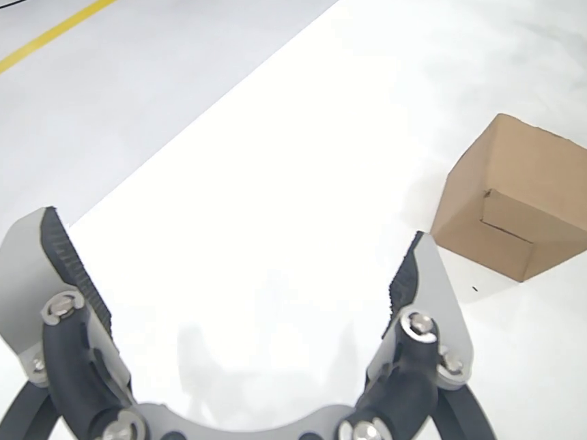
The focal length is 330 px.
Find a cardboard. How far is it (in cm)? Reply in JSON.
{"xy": [521, 204], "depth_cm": 20.8}
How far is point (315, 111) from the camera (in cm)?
35.3
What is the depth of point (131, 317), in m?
0.242
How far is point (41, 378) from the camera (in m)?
0.079
